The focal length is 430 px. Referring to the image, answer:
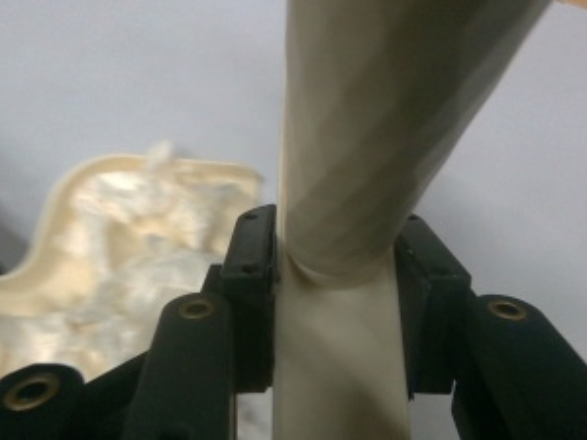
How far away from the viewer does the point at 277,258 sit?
91mm

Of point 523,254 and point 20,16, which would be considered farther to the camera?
point 20,16

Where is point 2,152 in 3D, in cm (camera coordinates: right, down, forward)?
(-18.6, -4.3, 26.7)

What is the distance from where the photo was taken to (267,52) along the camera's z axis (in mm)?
288

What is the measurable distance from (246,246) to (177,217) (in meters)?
0.158

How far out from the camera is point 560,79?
26.2 cm

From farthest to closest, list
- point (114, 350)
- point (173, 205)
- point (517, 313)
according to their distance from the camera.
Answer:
point (173, 205), point (114, 350), point (517, 313)

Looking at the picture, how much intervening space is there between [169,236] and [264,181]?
2.38 inches

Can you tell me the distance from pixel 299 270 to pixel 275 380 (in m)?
0.022

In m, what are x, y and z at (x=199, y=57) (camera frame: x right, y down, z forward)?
(-0.064, -0.110, 0.288)

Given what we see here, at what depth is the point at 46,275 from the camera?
0.226m

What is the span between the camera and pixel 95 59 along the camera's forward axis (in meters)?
0.294

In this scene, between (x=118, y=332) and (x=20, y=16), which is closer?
(x=118, y=332)

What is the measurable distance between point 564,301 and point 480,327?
170 millimetres

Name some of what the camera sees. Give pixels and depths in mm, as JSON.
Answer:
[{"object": "dustpan", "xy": [112, 270], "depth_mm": 226}]

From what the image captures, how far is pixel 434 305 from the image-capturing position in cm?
7.6

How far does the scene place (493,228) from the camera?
0.223m

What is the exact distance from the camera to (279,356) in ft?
0.264
